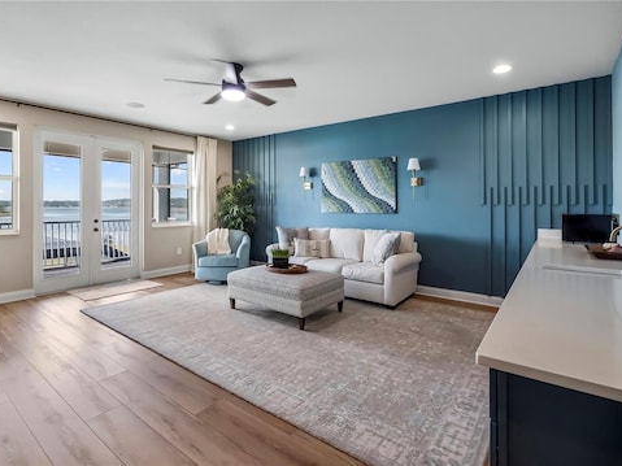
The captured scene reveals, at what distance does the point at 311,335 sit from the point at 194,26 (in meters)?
2.68

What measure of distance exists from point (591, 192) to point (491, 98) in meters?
1.49

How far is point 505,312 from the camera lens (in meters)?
1.25

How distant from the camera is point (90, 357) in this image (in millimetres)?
2760

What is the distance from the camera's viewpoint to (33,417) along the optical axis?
198 cm

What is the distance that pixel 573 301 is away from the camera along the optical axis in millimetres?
1385

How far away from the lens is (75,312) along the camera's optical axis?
12.9 feet

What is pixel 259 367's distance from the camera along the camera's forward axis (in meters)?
2.64

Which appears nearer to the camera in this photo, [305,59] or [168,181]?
[305,59]

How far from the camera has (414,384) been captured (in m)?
2.43

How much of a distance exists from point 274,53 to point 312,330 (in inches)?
98.4

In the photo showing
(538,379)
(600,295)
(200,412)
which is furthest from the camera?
(200,412)

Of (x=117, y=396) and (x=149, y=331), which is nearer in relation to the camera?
(x=117, y=396)

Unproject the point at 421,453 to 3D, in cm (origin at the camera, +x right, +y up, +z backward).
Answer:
(53, -107, -178)

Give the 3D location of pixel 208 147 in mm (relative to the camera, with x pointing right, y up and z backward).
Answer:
(-1876, 1558, -6511)

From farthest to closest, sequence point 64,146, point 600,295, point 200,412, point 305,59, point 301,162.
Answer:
point 301,162 → point 64,146 → point 305,59 → point 200,412 → point 600,295

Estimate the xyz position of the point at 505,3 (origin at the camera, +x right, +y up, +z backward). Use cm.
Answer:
(127, 150, -243)

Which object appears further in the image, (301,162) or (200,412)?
(301,162)

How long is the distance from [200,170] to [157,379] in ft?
15.0

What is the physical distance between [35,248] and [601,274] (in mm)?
5705

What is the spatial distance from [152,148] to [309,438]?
531 cm

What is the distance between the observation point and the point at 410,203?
16.4 ft

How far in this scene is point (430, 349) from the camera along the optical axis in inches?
118
